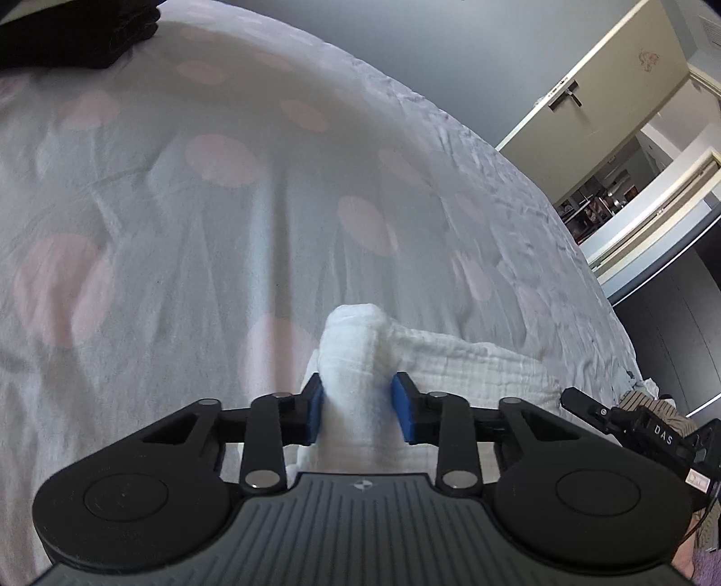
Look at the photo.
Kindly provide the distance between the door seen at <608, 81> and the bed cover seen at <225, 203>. 230 cm.
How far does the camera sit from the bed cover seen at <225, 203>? 23 cm.
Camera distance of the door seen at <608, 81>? 128 cm.
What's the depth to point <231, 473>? 14 cm.
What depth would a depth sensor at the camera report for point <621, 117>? 149 cm.
